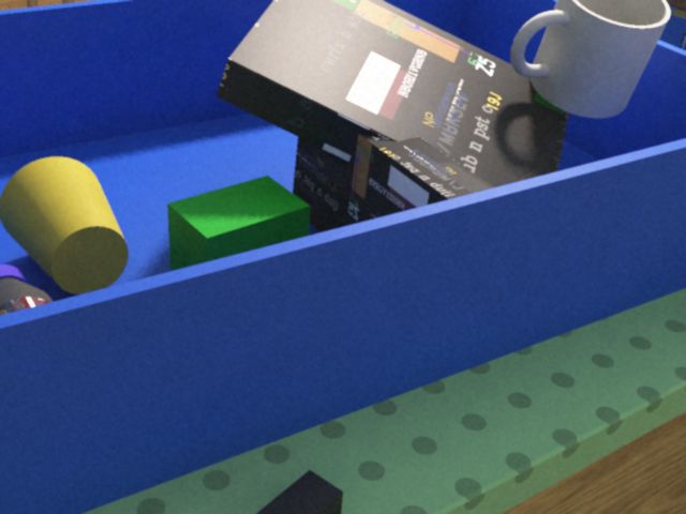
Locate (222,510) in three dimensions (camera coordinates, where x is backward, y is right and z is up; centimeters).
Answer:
(-45.1, -6.0, -12.5)

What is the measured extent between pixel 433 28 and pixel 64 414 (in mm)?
438

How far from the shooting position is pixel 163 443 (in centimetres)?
45.0

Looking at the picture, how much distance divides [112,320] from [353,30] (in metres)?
0.351

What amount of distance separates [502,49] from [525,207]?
421 millimetres

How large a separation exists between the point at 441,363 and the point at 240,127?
0.368 metres

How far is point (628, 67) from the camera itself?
2.163ft

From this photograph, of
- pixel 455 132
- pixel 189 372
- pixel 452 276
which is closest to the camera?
pixel 189 372

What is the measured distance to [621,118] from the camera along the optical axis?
0.780 meters

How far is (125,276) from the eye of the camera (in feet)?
2.006

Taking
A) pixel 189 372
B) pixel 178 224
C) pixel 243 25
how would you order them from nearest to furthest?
pixel 189 372, pixel 178 224, pixel 243 25

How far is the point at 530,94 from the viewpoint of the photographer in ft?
2.281

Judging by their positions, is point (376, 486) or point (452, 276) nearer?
point (376, 486)

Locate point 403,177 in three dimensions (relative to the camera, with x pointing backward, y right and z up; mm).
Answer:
(-568, 38, 50)

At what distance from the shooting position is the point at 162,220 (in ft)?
2.222

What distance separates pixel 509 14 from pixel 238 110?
27.3 cm

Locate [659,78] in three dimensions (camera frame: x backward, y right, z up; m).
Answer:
(-0.736, 0.255, 0.144)

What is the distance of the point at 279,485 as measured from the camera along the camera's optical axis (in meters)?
0.467

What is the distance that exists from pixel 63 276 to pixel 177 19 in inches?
11.80

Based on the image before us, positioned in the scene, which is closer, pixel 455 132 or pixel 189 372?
pixel 189 372

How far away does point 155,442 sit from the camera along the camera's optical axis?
44.6cm

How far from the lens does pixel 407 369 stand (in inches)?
20.65

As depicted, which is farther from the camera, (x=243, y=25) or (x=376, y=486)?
(x=243, y=25)
